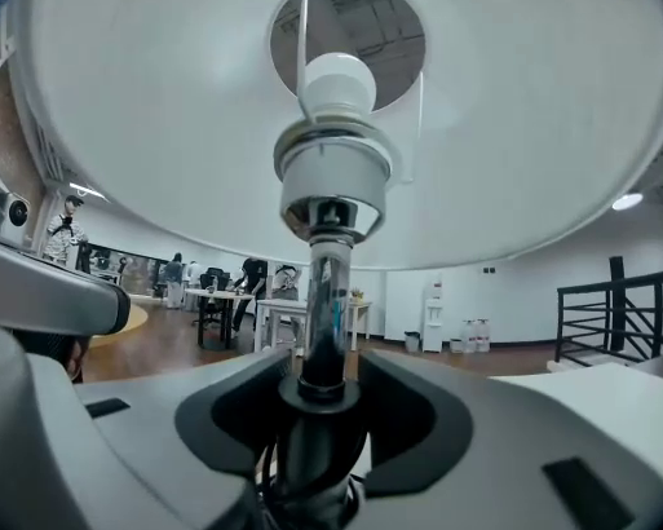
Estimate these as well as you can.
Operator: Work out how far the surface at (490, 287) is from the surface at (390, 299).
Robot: 170.4 centimeters
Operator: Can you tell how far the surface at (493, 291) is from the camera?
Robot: 271.1 centimeters
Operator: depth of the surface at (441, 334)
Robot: 275.1 centimeters
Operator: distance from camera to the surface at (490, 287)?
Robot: 273.9 centimeters
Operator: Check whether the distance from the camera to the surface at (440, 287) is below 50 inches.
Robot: no
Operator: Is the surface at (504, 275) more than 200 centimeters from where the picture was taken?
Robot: yes
